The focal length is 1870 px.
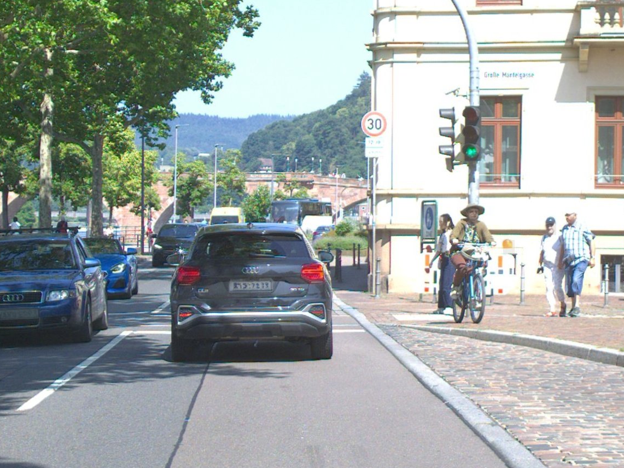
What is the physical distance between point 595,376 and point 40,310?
870 centimetres

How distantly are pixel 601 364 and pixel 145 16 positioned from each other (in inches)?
1162

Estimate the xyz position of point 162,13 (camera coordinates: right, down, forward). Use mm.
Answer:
(-3687, -5414, 46193)

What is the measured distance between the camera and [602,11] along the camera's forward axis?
41.5 m

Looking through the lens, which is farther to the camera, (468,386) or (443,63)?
(443,63)

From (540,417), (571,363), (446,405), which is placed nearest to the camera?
(540,417)

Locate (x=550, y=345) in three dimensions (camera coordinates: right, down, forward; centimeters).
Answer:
(269, 125, 2118)

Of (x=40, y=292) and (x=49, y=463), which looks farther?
(x=40, y=292)

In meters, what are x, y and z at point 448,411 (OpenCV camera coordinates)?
(1.07, 1.39, 14.74)

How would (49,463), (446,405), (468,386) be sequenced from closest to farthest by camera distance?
(49,463) < (446,405) < (468,386)

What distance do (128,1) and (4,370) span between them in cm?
2776

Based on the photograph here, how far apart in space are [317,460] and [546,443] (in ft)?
5.33

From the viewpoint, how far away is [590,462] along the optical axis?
11446 mm

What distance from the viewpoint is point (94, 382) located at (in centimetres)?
1775

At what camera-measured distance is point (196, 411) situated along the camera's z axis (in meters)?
15.0

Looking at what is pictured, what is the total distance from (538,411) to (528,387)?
225cm

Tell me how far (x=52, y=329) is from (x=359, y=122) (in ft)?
64.9

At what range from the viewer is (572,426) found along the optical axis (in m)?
13.5

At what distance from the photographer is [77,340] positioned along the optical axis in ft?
80.1

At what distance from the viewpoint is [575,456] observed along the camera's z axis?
38.7 ft

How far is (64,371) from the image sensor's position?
762 inches

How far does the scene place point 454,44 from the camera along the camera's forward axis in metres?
42.8

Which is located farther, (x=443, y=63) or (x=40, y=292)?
(x=443, y=63)
